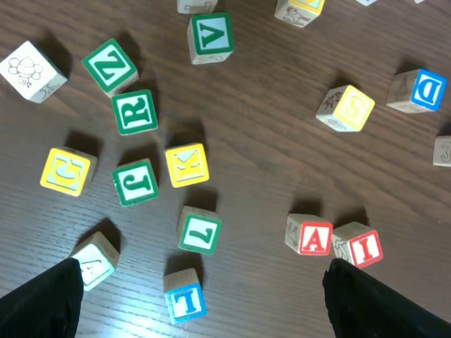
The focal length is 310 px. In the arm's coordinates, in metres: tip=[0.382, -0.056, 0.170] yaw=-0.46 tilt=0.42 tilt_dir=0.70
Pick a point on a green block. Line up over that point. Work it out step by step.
Green block: pixel (133, 103)
Where the gripper would land: (164, 192)
Gap right in the picture ≈ -0.026 m
Gap up in the picture ≈ 0.072 m
Picture right, in the arm's axes = (cos(yaw), sin(yaw)) = (cos(-0.46), sin(-0.46)) = (0.896, -0.444)
Picture up, in the arm's axes = (-sin(yaw), cos(yaw)) = (0.444, 0.896)
Move = gap right * picture right + gap up * picture up = -0.026 * (0.896, -0.444) + 0.072 * (0.444, 0.896) = (0.009, 0.076) m
New position = tip + move = (0.382, -0.056) + (0.009, 0.076) = (0.391, 0.020) m
Length of the move = sqrt(0.009^2 + 0.076^2) = 0.077 m
Lined up before moving (within 0.02 m)? 0.077 >= 0.02, so no
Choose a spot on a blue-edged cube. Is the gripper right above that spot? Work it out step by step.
Blue-edged cube: pixel (417, 90)
Where the gripper would land: (164, 192)
Gap right in the picture ≈ 0.213 m
Gap up in the picture ≈ 0.092 m
Picture right, in the arm's axes = (cos(yaw), sin(yaw)) = (cos(-0.46), sin(-0.46)) = (0.896, -0.444)
Picture up, in the arm's axes = (-sin(yaw), cos(yaw)) = (0.444, 0.896)
Move = gap right * picture right + gap up * picture up = 0.213 * (0.896, -0.444) + 0.092 * (0.444, 0.896) = (0.232, -0.012) m
New position = tip + move = (0.382, -0.056) + (0.232, -0.012) = (0.614, -0.068) m
Length of the move = sqrt(0.232^2 + (-0.012)^2) = 0.232 m
Lined up (within 0.02 m)? 0.232 >= 0.02, so no
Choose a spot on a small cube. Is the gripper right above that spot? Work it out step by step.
Small cube: pixel (185, 301)
Where the gripper would land: (164, 192)
Gap right in the picture ≈ 0.015 m
Gap up in the picture ≈ -0.086 m
Picture right, in the arm's axes = (cos(yaw), sin(yaw)) = (cos(-0.46), sin(-0.46)) = (0.896, -0.444)
Picture up, in the arm's axes = (-sin(yaw), cos(yaw)) = (0.444, 0.896)
Move = gap right * picture right + gap up * picture up = 0.015 * (0.896, -0.444) + (-0.086) * (0.444, 0.896) = (-0.025, -0.084) m
New position = tip + move = (0.382, -0.056) + (-0.025, -0.084) = (0.357, -0.140) m
Length of the move = sqrt((-0.025)^2 + (-0.084)^2) = 0.088 m
Lined up (within 0.02 m)? 0.088 >= 0.02, so no
